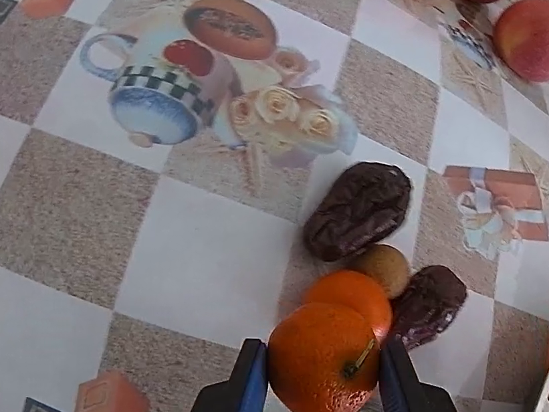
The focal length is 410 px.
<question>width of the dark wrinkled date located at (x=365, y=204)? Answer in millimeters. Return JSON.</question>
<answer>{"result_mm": 33}</answer>
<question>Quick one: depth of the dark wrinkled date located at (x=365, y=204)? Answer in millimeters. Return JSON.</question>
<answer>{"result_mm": 174}</answer>
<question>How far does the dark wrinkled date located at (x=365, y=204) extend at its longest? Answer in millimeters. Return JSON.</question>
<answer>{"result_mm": 52}</answer>
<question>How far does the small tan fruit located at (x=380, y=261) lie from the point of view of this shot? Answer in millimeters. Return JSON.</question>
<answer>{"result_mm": 177}</answer>
